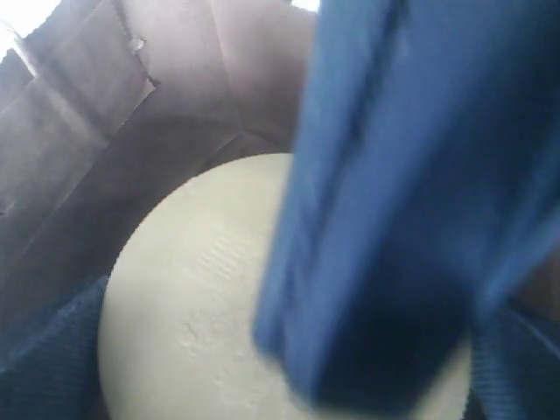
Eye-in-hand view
**Question:** What's the distance to point (29, 376) from the camera position?
a. 0.135 m
b. 0.080 m
c. 0.387 m
d. 0.229 m
**Answer:** b

**Question:** Point (61, 230) is less than 0.25 m from camera, true?
a. Yes
b. No
**Answer:** a

**Question:** What's the distance from my viewpoint to point (131, 38)?
a. 0.156 m
b. 0.262 m
c. 0.093 m
d. 0.055 m
**Answer:** a

